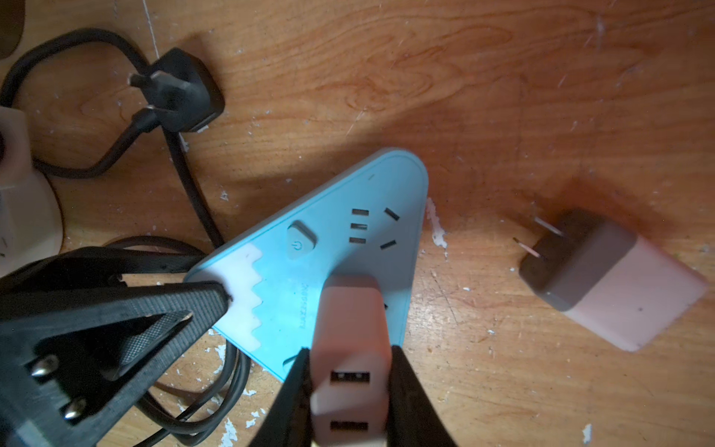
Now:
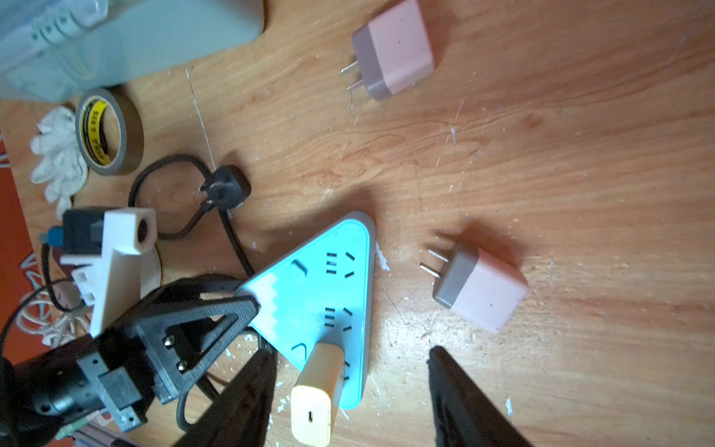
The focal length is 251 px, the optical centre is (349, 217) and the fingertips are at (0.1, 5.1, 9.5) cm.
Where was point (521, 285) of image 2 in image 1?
[699, 283]
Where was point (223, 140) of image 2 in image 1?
[177, 14]
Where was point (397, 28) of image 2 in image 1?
out of view
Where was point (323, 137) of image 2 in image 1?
[365, 21]
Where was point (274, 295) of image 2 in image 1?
[256, 279]
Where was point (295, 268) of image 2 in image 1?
[296, 233]
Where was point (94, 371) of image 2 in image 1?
out of view
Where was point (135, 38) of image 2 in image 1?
out of view
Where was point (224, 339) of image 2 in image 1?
[164, 356]
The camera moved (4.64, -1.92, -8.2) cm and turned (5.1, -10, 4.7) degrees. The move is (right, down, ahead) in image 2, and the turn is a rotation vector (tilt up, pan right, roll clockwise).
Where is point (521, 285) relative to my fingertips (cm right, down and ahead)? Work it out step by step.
In image 1: (699, 283)
Lens distortion: small
Corrected for the turn = (699, 283) rotated by (-5.1, 10, -4.7) degrees = (895, 293)
Disparity in x = 895 - 521 = 374 px
Pixels from centre = 895 - 349 = 546 px
Depth = (focal length * move right - pixels from centre * move ahead) / disparity = (251 * 4.64 - 546 * (-8.2)) / 374 = (1164.64 - (-4477.2)) / 374 = 5641.84 / 374 = 15.1 cm
Right of the camera: about 10.4 cm
Down from the camera: about 3.8 cm
Offset = (right, down, depth) - fingertips = (10.4, 3.8, 15.1) - (0.1, 5.1, 9.5) = (10.3, -1.3, 5.6) cm
Between the fingers? no
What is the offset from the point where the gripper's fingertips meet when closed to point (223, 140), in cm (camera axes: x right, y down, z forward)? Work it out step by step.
In image 1: (177, 14)
Lens distortion: small
Corrected for the turn = (177, 14) rotated by (-5.1, 10, -4.7) degrees = (230, 76)
Disparity in y = 76 - 140 = -64 px
Pixels from centre = 76 - 217 = -141 px
Depth = (focal length * move down - pixels from centre * move ahead) / disparity = (251 * (-1.92) - (-141) * (-8.2)) / (-64) = (-481.92 - 1156.2) / (-64) = -1638.12 / (-64) = 25.6 cm
Right of the camera: about -12.9 cm
Down from the camera: about -7.3 cm
Offset = (right, down, depth) - fingertips = (-12.9, -7.3, 25.6) - (0.1, 5.1, 9.5) = (-13.0, -12.4, 16.1) cm
Between the fingers? no
